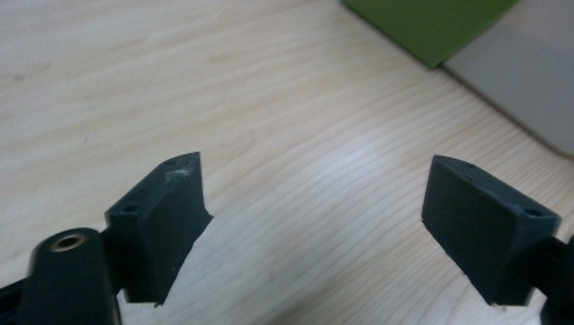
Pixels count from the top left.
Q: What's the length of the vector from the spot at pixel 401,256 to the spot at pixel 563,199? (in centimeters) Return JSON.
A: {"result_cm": 10.2}
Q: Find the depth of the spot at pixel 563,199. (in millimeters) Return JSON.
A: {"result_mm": 160}
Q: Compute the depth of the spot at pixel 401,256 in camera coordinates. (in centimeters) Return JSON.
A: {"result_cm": 14.1}
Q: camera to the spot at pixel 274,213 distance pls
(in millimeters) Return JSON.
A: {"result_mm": 153}
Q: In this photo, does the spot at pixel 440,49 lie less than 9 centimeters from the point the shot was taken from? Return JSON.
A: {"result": false}
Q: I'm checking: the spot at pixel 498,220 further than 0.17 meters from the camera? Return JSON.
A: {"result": false}
